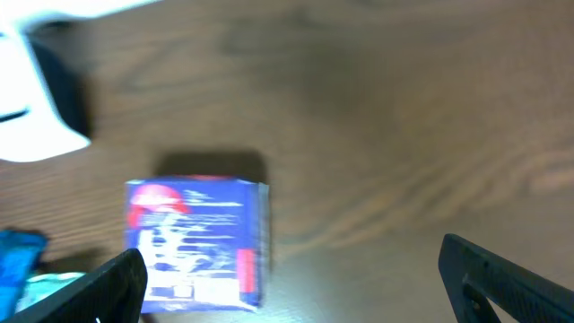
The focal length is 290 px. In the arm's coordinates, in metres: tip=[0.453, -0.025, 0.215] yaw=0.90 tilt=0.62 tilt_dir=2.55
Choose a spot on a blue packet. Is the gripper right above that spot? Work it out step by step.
Blue packet: at (195, 231)
Where the gripper would land: (297, 232)
Gap right in the image ≈ -0.090 m
Gap up in the image ≈ 0.003 m
Image right, in the arm's axes = (cos(yaw), sin(yaw)) = (cos(0.90), sin(0.90)) = (0.622, 0.783)
Image up, in the arm's axes = (-sin(yaw), cos(yaw)) = (-0.783, 0.622)
Move = gap right × image right + gap up × image up = -0.090 × (0.622, 0.783) + 0.003 × (-0.783, 0.622) = (-0.058, -0.069) m
Target = tip + move = (0.453, -0.025) + (-0.058, -0.069) = (0.395, -0.094) m
Distance to move = √((-0.058)² + (-0.069)²) = 0.090 m
Lined up (within 0.02 m)? 0.090 ≥ 0.02, so no
